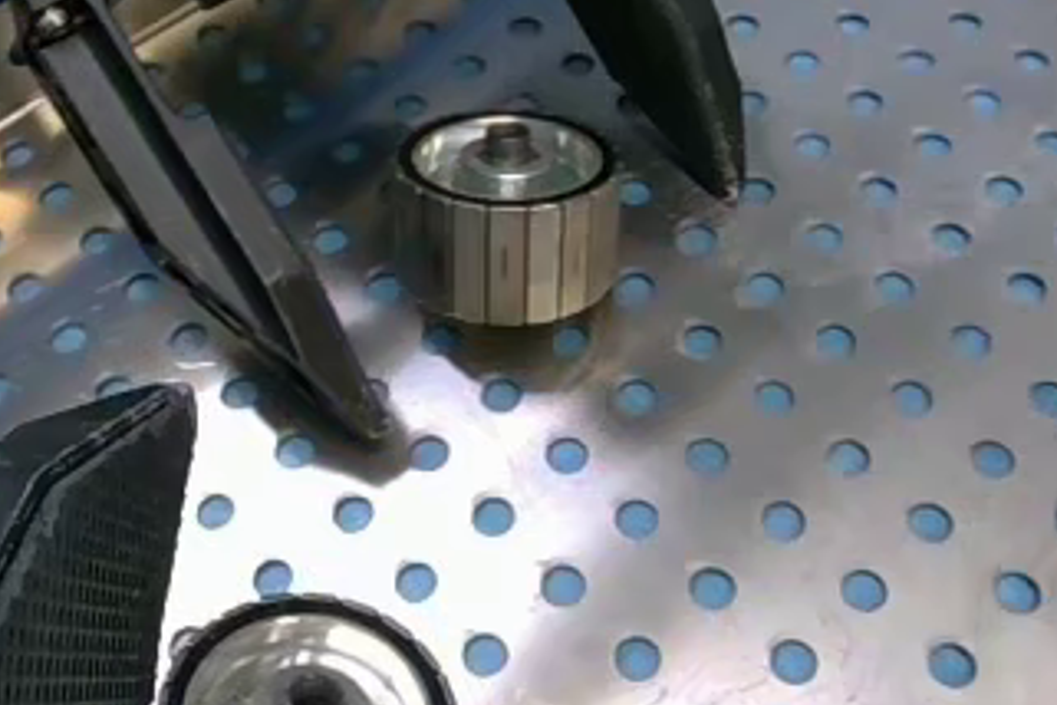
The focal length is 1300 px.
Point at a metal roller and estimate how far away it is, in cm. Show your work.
Pixel: (505, 202)
Opposite edges: (396, 219), (617, 219)
Apparent size = 617 - 396 = 221 px
Real size ≈ 3.4 cm
Depth = focal length × real size / apparent size = 1300 × 3.4 / 221 = 20.0 cm
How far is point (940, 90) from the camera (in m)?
0.24
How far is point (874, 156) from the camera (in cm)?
23.3
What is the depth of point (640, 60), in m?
0.22
